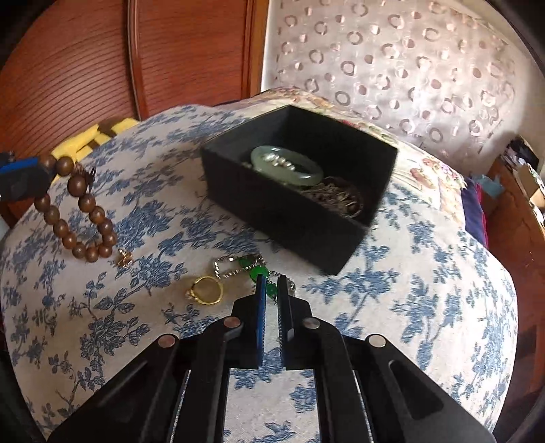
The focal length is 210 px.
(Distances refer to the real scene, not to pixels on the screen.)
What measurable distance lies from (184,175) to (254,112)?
0.85m

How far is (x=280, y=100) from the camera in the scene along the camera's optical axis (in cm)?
104.7

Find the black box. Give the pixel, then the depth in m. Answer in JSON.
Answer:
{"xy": [290, 218], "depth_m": 0.131}

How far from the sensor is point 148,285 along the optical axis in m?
0.13

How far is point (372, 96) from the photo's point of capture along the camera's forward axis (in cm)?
144.8

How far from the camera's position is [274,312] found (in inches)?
5.04

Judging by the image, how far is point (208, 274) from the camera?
0.14 meters

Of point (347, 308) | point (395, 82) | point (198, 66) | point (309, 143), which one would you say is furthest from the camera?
point (395, 82)

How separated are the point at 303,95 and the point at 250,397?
143.5 cm

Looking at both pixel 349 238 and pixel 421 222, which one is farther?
pixel 421 222

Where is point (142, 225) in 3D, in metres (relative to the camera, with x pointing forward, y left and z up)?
(0.162, 0.114, 0.004)

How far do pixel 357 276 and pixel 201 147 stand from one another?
149 millimetres

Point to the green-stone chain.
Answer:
[254,269]

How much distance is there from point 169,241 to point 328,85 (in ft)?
6.88

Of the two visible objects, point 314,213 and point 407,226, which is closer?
point 314,213

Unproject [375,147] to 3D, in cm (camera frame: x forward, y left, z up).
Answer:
(17.5, -10.1, 8.0)

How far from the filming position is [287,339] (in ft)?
0.24

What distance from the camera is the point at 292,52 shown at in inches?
59.47

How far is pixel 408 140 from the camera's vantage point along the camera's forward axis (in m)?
1.51
